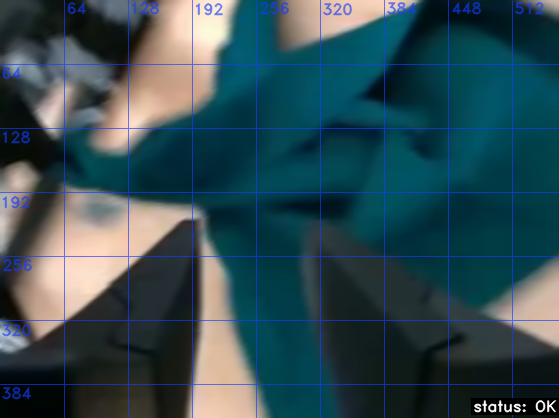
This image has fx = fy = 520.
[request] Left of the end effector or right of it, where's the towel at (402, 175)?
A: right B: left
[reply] A: right
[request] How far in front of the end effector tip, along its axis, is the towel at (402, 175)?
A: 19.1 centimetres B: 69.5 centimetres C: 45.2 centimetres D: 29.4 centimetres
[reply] A: 19.1 centimetres
